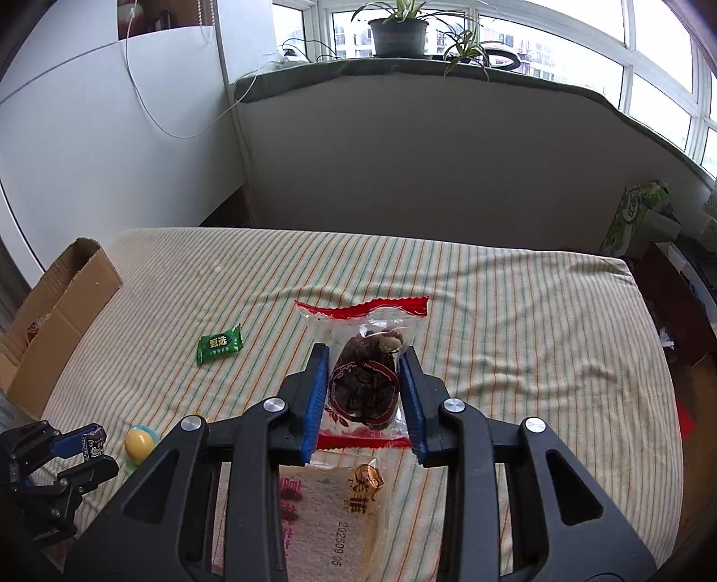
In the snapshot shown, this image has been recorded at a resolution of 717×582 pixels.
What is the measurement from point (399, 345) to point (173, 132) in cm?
64.9

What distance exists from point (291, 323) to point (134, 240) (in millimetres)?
350

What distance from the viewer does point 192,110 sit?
0.463 m

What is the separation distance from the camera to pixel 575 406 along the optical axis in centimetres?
13.9

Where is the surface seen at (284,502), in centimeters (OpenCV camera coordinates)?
(-3.5, 10.2, 9.5)

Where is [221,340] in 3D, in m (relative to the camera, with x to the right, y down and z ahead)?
(-0.112, 0.046, 0.198)

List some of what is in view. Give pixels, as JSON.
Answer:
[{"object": "yellow ball sweet", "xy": [140, 441]}]

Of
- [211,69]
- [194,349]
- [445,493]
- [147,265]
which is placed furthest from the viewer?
[211,69]

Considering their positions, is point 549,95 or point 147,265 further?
point 549,95

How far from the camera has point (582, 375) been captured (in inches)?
6.04

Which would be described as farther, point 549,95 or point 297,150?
point 297,150

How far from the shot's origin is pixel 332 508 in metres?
0.092

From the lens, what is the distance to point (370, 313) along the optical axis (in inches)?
4.66

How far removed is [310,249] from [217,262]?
4.11 inches

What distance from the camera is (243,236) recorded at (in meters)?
0.291

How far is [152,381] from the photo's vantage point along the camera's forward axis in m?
0.173

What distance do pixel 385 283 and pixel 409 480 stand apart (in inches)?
6.09

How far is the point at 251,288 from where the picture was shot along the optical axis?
237 mm
